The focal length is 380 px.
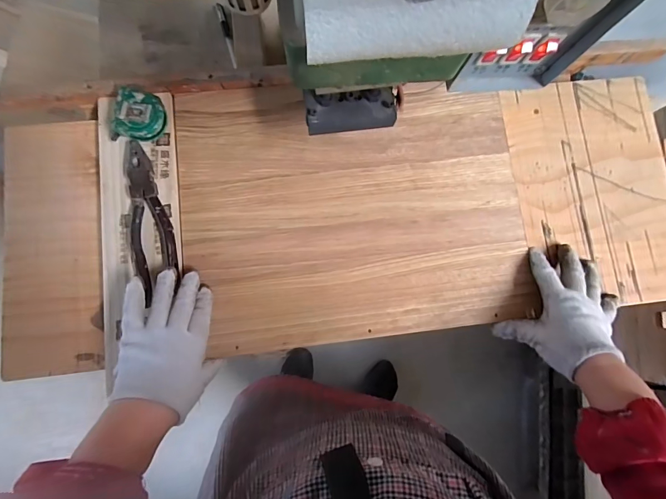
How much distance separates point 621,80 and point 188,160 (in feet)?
1.984

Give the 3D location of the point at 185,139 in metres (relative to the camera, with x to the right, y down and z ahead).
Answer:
(-0.189, -0.140, 0.476)

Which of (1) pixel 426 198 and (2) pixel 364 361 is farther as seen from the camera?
(2) pixel 364 361

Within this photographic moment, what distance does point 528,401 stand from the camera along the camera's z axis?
1.194 meters

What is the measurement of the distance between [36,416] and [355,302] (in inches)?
51.63

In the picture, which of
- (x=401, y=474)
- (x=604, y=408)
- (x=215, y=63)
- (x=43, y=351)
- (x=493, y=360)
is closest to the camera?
(x=401, y=474)

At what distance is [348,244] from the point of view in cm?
47.2

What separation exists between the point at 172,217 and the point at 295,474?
314 mm

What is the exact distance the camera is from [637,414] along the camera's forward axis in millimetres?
334

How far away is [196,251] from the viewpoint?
459mm

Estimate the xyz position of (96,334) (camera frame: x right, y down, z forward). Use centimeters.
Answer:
(-28.4, 10.1, 45.0)

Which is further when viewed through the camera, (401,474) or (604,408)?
(604,408)

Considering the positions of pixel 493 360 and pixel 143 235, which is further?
pixel 493 360

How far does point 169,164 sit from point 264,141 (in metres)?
0.121

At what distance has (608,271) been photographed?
49.7cm

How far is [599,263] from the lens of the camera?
49.7 cm

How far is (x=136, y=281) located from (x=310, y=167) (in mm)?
241

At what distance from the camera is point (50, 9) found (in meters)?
0.943

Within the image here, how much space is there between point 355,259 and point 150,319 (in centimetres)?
24.0

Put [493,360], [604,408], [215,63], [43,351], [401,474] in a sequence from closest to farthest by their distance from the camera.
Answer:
[401,474] → [604,408] → [43,351] → [215,63] → [493,360]

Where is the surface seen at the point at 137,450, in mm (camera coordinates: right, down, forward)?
(-170, 174, 328)

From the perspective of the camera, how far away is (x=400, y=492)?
299 mm

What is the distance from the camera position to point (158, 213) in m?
0.447
